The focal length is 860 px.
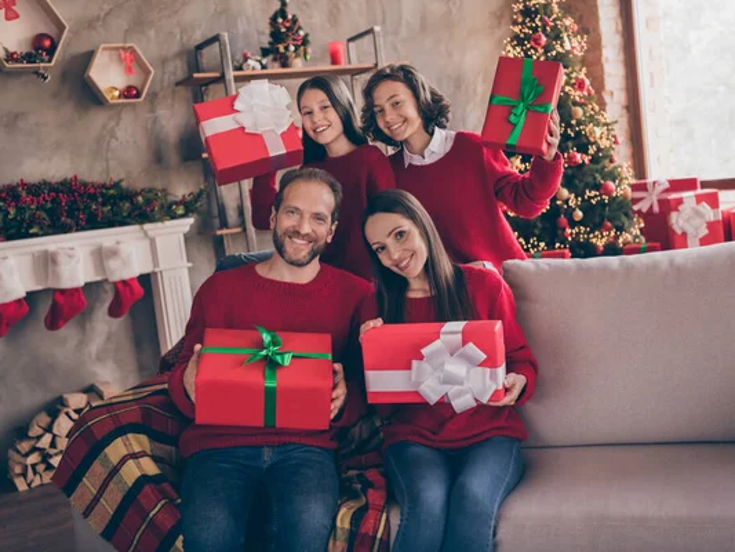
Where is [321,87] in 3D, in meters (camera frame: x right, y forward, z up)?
(-0.14, 2.61, 0.57)

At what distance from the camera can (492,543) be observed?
184cm

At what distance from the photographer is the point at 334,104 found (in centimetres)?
263

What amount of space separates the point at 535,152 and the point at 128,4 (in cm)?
255

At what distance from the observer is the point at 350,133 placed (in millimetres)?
2701

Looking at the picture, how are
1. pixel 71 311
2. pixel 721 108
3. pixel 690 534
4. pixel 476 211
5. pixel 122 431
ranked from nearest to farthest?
pixel 690 534, pixel 122 431, pixel 476 211, pixel 71 311, pixel 721 108

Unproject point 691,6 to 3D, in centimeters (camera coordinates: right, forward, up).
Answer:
(199, 529, 166)

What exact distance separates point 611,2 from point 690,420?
12.7 ft

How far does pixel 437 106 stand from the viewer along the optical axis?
274 cm

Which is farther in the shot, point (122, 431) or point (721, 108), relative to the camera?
point (721, 108)

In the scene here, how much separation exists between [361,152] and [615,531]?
136cm

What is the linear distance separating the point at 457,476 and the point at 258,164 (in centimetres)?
110

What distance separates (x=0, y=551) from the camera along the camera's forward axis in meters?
2.95

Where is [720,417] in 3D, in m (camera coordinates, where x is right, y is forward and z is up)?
(0.85, 2.08, -0.34)

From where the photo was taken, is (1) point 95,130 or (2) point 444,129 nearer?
(2) point 444,129

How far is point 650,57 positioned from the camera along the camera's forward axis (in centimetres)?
537

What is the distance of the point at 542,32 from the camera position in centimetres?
491

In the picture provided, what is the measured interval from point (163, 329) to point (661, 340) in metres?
2.61

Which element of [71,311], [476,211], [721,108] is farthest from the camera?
[721,108]

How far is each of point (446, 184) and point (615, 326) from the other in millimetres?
783

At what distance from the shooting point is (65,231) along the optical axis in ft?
12.2

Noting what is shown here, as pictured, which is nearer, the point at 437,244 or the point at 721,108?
the point at 437,244

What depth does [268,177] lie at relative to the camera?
2824 millimetres
